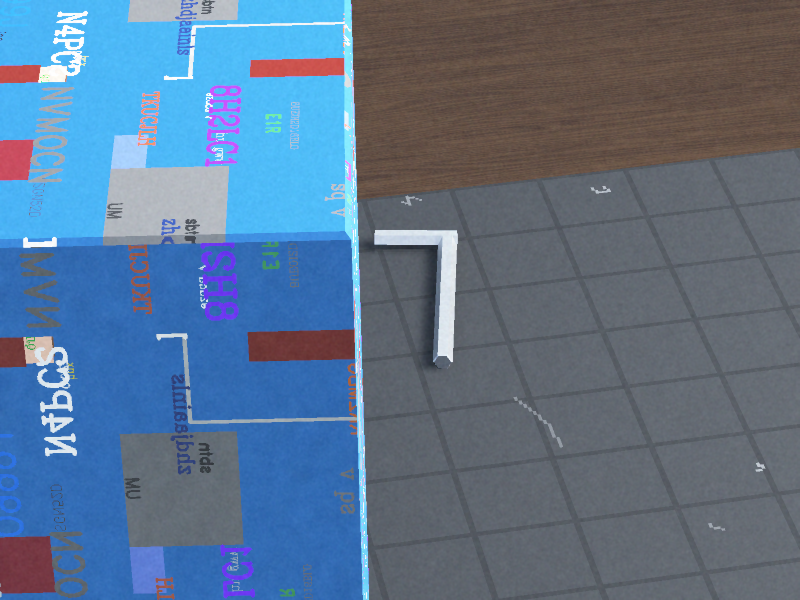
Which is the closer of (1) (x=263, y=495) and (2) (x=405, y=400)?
(1) (x=263, y=495)

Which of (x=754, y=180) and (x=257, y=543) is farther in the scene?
(x=754, y=180)

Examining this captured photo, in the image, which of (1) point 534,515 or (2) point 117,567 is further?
(1) point 534,515

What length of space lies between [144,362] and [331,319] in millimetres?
25

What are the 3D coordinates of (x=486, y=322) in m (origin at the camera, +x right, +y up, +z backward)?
(0.020, -0.005, -0.688)

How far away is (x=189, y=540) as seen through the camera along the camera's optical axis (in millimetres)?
412

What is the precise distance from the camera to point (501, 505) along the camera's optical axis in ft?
2.08

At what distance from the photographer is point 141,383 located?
1.301 ft

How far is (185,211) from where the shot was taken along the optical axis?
15.30 inches

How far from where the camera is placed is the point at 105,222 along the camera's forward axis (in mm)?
387

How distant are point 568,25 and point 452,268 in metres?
1.64

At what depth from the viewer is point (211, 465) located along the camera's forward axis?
15.92 inches

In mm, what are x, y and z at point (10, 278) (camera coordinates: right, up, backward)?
(-49, 3, -387)

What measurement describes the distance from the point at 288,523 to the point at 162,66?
0.214 feet

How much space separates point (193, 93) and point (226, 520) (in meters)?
0.06

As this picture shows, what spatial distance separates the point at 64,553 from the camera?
1.354ft

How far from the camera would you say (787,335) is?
68.2 cm
